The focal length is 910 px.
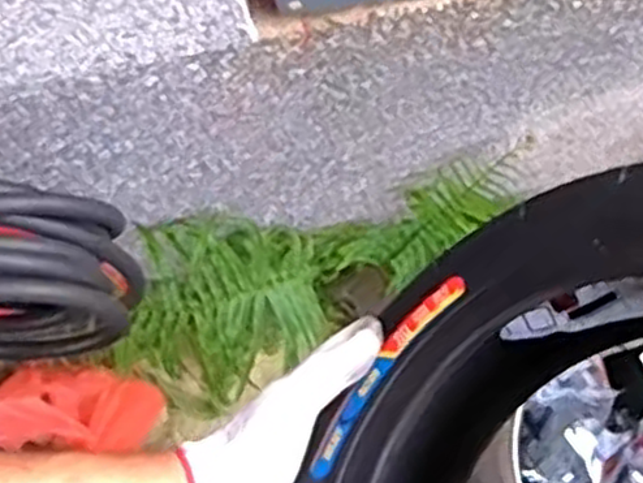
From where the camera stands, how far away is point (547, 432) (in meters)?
1.073

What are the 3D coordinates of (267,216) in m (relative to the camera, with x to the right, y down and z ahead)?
(-0.056, -0.027, 0.994)

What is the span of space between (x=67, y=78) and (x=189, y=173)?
0.228 m

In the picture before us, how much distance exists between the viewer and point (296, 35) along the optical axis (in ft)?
1.835

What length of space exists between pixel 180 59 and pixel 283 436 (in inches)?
9.29

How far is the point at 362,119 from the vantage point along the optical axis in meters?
0.721

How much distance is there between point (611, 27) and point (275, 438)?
1.237ft

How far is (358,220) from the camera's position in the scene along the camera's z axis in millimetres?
1083

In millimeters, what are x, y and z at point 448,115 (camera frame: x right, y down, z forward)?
(108, -106, 757)

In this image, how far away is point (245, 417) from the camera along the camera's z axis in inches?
18.57

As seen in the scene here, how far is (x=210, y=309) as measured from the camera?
2.955ft

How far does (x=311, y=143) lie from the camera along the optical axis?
2.495ft

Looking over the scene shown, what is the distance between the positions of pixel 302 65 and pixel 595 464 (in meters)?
0.679

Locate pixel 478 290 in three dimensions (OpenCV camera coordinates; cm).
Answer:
(8.0, 2.5, 45.3)

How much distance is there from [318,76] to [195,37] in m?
0.118

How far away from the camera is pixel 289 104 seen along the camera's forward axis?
66.7 cm

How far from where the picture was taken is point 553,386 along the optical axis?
3.655 ft

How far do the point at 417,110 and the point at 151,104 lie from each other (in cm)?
22.0
